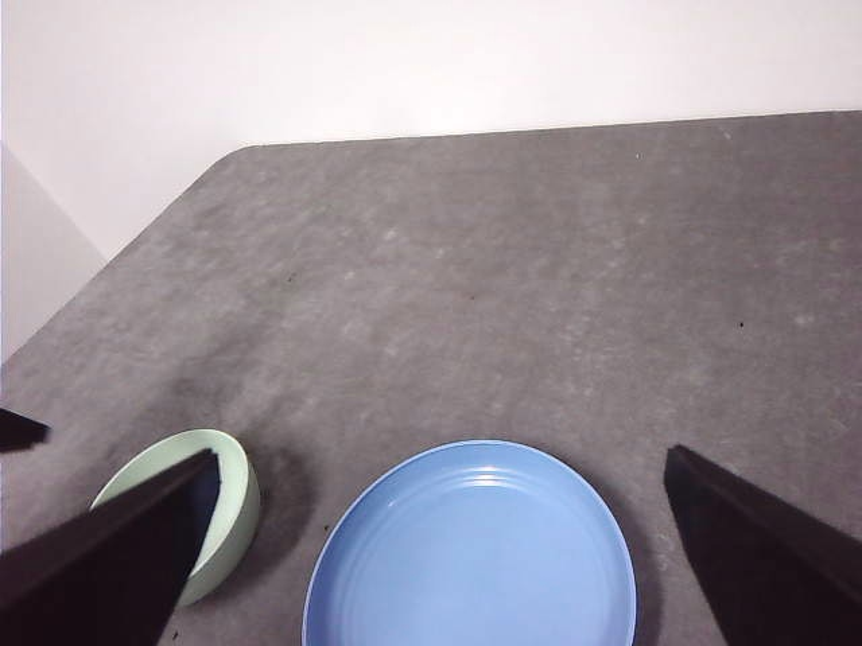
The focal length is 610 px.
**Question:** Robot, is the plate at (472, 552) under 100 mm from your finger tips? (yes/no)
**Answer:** no

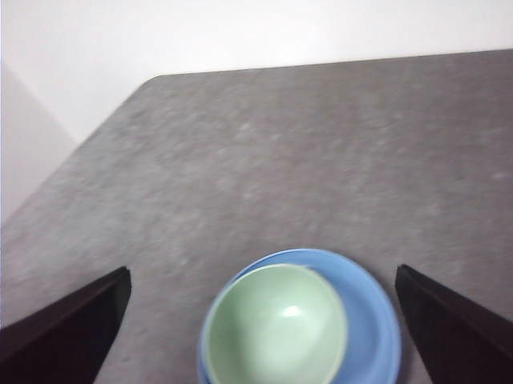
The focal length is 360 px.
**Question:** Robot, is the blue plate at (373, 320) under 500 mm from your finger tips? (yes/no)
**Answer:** yes

